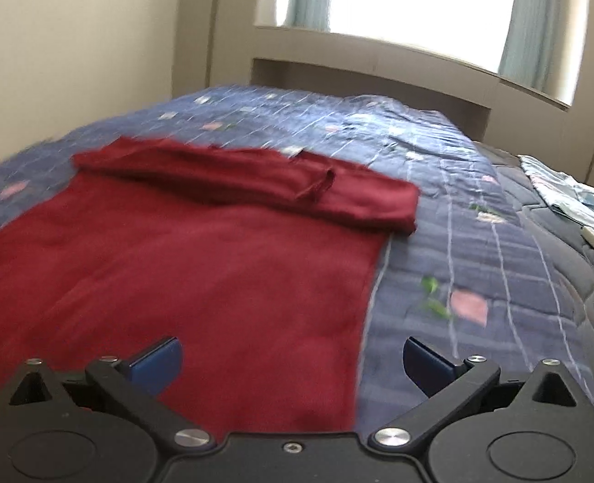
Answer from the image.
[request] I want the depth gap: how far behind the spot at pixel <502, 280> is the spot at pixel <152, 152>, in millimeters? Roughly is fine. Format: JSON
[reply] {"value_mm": 126}
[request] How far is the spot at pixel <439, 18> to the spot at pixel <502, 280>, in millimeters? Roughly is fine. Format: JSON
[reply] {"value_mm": 2236}
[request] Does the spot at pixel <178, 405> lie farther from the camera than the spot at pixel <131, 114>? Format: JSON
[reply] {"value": false}
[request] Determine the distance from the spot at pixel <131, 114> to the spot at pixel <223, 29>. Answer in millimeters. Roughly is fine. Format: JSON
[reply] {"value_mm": 1296}
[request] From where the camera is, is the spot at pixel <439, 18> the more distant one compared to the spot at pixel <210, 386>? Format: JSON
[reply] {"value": true}
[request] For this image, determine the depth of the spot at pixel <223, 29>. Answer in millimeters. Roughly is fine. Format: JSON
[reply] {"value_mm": 1700}
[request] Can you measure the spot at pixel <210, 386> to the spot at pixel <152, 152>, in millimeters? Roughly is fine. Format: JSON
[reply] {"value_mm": 379}
